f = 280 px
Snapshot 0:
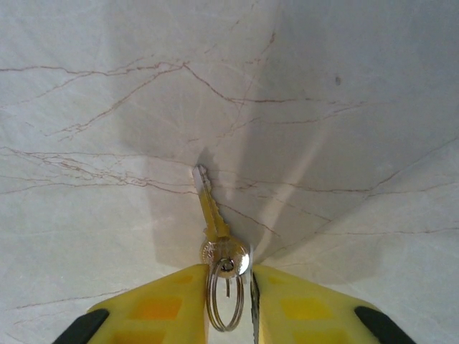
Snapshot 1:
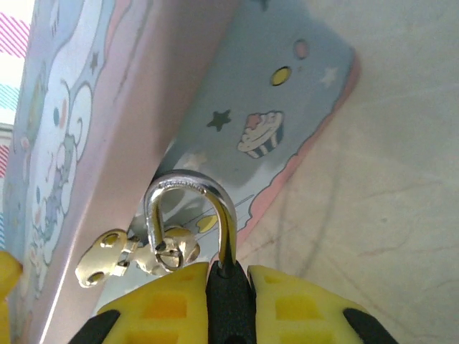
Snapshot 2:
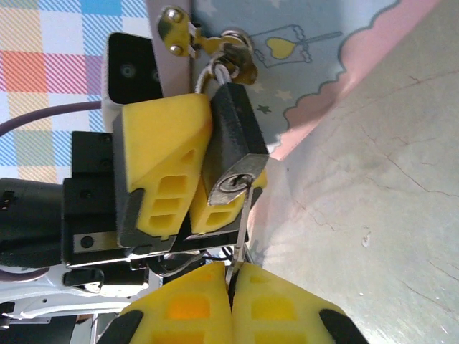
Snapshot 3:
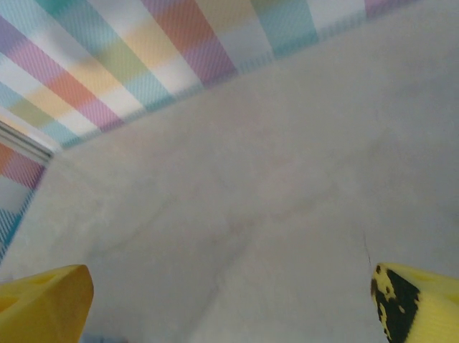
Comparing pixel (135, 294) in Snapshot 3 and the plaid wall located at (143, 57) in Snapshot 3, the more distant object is the plaid wall located at (143, 57) in Snapshot 3.
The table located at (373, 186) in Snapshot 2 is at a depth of 16.4 centimetres.
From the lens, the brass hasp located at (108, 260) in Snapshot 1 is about 8.4 centimetres away.
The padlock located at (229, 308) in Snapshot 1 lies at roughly 6.9 centimetres from the camera.
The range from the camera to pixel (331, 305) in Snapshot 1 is 6.5 centimetres.
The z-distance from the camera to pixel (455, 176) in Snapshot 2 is 11.4 centimetres.
